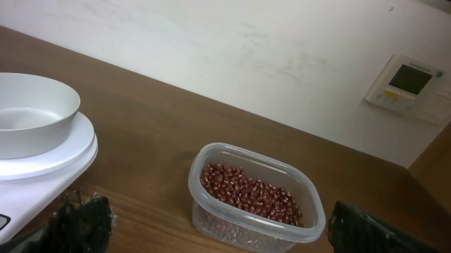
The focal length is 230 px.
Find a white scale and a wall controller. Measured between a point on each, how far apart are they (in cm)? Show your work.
White scale: at (38, 176), depth: about 24.1 cm
Wall controller: at (407, 91), depth: about 55.7 cm
Gap across the image: about 66.4 cm
Depth gap = 55.7 - 24.1 = 31.6 cm
Total distance = sqrt(gap across the image^2 + depth gap^2) = sqrt(66.4^2 + 31.6^2) = 73.5 cm
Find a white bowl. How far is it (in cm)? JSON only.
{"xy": [39, 102], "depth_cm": 29.4}
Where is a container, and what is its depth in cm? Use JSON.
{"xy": [251, 232], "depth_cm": 24.5}
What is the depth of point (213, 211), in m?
0.22
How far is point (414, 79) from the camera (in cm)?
54.3
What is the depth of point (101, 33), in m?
0.57
